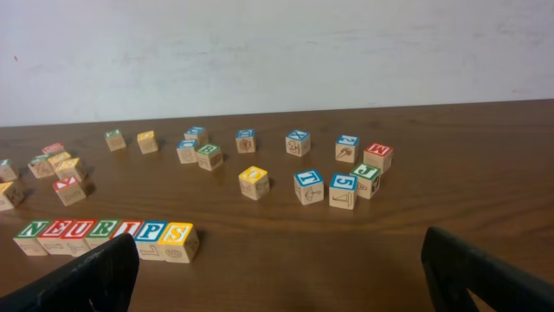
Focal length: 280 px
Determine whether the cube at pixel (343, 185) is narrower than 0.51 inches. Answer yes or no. No
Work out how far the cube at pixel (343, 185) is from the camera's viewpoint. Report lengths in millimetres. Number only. 337
